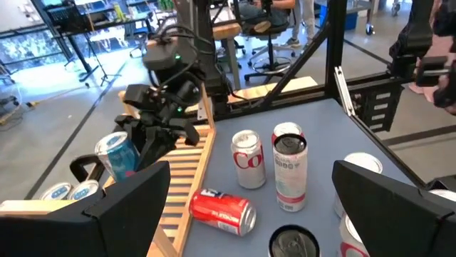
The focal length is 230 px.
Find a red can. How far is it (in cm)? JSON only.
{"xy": [287, 128], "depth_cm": 46.2}
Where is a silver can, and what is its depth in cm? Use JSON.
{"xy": [290, 147], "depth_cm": 38.0}
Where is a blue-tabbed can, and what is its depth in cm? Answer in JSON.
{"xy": [116, 152], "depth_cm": 36.0}
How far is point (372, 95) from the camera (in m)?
0.79
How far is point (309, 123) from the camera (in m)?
0.67
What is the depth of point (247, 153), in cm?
44.3
